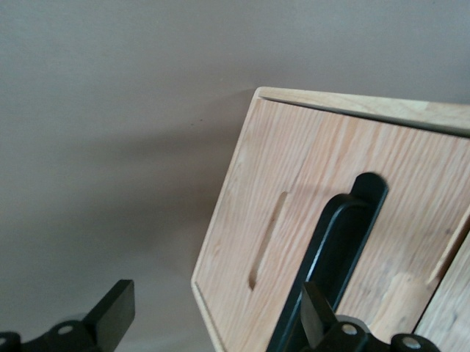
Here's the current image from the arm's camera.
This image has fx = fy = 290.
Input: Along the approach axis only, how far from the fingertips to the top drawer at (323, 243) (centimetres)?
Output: 5.3 cm
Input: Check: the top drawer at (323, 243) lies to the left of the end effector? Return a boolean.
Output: false
